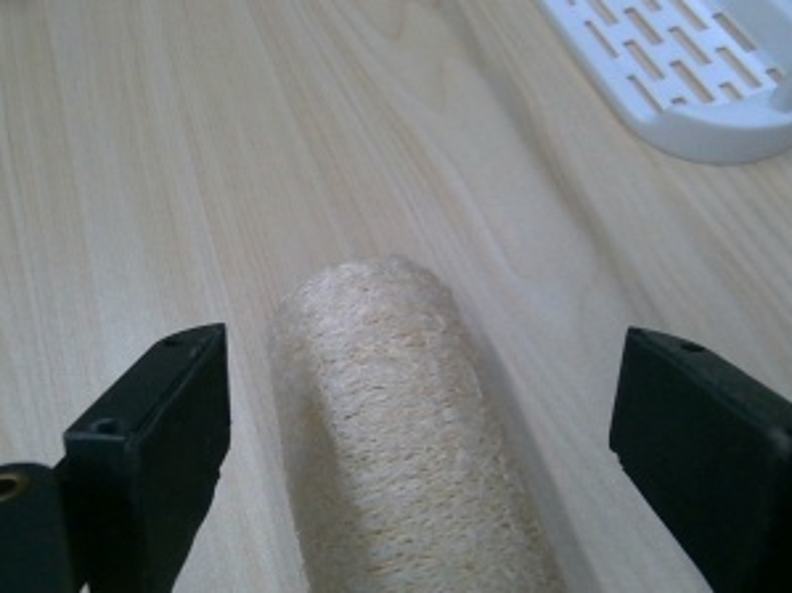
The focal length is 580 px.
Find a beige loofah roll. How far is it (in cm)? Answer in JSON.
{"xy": [422, 538], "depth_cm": 9.7}
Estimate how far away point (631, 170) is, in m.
0.186
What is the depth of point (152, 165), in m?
0.205
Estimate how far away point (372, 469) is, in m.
0.104
